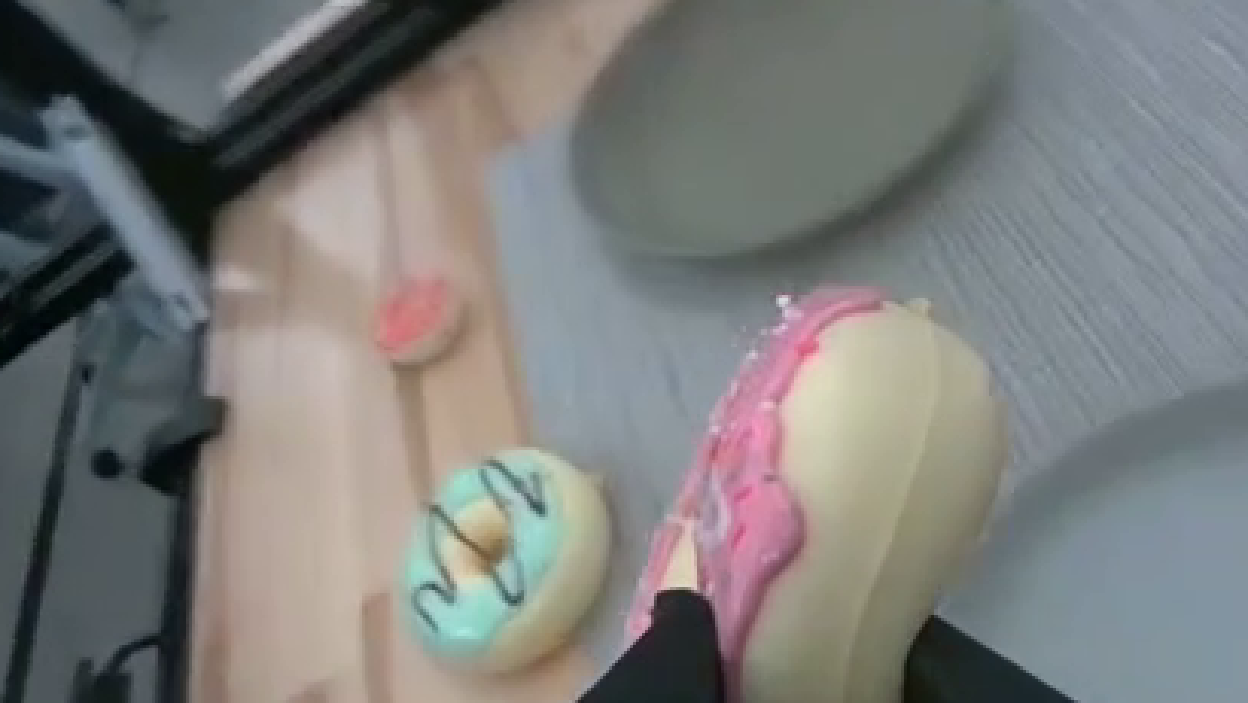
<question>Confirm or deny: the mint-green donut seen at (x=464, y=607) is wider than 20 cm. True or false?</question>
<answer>false</answer>
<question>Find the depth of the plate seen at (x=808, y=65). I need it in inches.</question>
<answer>approximately 17.0 in</answer>
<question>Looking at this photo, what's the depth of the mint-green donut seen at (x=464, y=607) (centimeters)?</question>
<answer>approximately 33.7 cm</answer>
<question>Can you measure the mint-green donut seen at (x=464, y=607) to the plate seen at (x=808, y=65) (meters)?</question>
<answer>approximately 0.274 m</answer>
